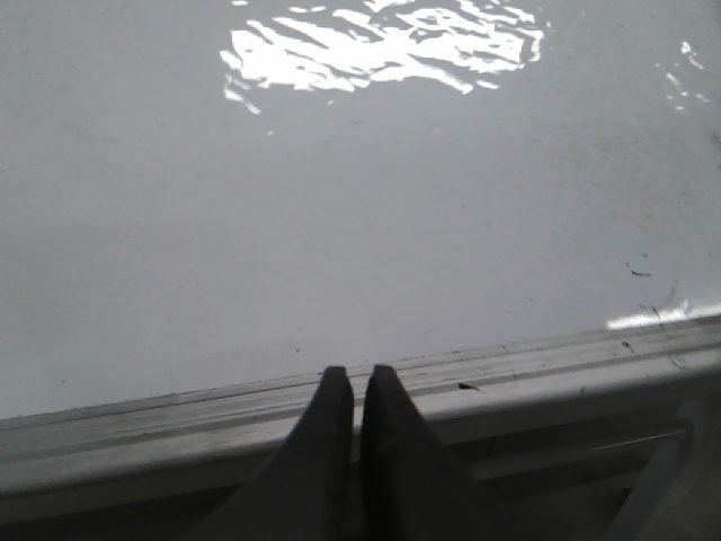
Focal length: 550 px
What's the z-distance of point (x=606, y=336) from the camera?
approx. 7.6 inches
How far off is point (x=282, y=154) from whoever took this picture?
approx. 7.0 inches
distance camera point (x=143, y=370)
approx. 6.3 inches
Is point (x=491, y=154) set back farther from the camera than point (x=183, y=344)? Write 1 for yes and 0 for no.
1
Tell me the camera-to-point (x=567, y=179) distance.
approx. 7.8 inches
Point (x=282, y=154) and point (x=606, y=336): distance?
approx. 5.0 inches
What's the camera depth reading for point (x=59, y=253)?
approx. 6.3 inches
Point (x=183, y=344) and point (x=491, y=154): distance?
approx. 4.7 inches
